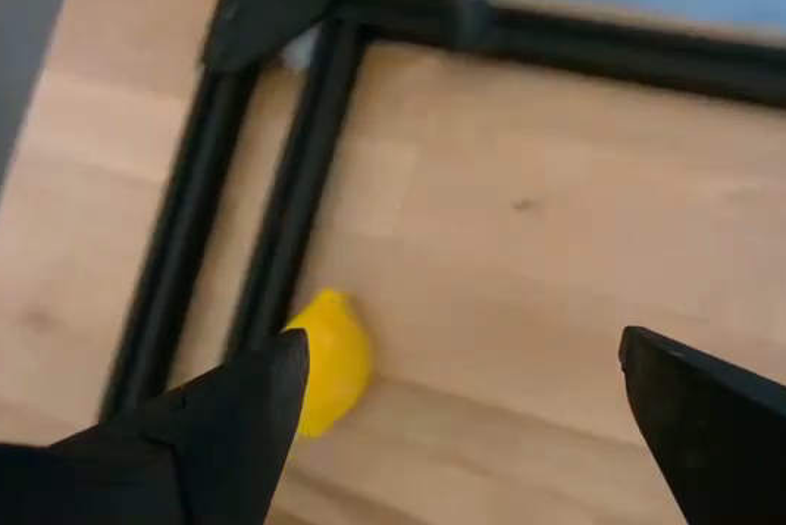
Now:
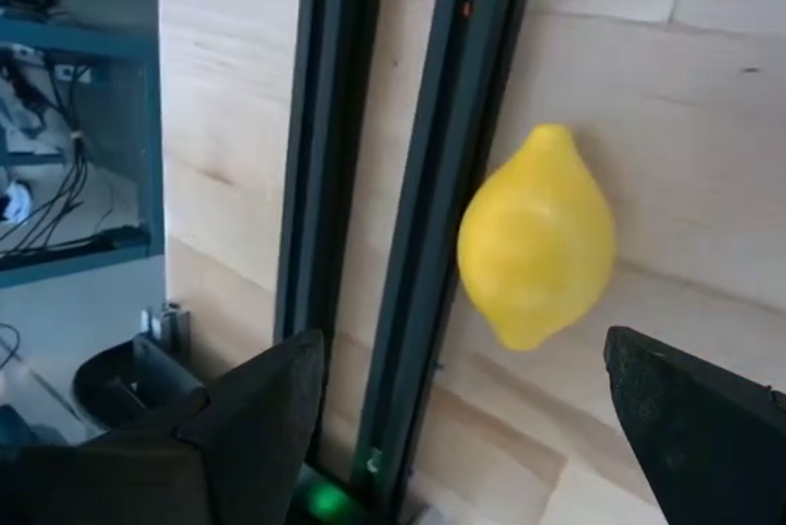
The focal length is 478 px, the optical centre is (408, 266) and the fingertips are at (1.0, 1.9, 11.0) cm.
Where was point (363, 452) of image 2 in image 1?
out of view
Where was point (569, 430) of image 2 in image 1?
[350, 512]
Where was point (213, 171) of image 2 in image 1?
[36, 311]
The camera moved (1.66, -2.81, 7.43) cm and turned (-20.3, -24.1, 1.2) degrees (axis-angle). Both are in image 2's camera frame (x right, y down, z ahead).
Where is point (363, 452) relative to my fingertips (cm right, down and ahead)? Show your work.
Same point in image 1: out of view, so can't triangulate
Depth by eye ≈ 21.0 cm
Right of the camera = (x − centre x) × depth ÷ focal length = (363 − 408) × 21.0 ÷ 478 = -2.0 cm
Down from the camera = (y − centre y) × depth ÷ focal length = (452 − 266) × 21.0 ÷ 478 = 8.2 cm
From the fingertips = (right, down, depth) − fingertips = (-2.0, 8.2, 21.0) − (1.0, 1.9, 11.0) = (-3.0, 6.3, 10.0) cm
Between the fingers? no
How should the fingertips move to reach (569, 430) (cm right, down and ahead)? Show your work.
Same point in image 1: (350, 512)
Lens distortion: small
Corrected for the turn = (350, 512) rotated by (20.3, 24.1, -1.2) degrees = (556, 326)
Disparity in y = 326 − 430 = -104 px
Pixels from centre = 326 − 266 = 60 px
Depth = (focal length × move down − pixels from centre × move ahead) ÷ disparity = (478 × (-2.81) − 60 × 7.43) ÷ (-104) = (-1343.18 − 445.8) ÷ (-104) = -1788.98 ÷ (-104) = 17.2 cm
Right of the camera = (x − centre x) × depth ÷ focal length = (569 − 408) × 17.2 ÷ 478 = 5.8 cm
Down from the camera = (y − centre y) × depth ÷ focal length = (430 − 266) × 17.2 ÷ 478 = 5.9 cm
From the fingertips = (right, down, depth) − fingertips = (5.8, 5.9, 17.2) − (1.0, 1.9, 11.0) = (4.8, 4.0, 6.2) cm
Between the fingers? no
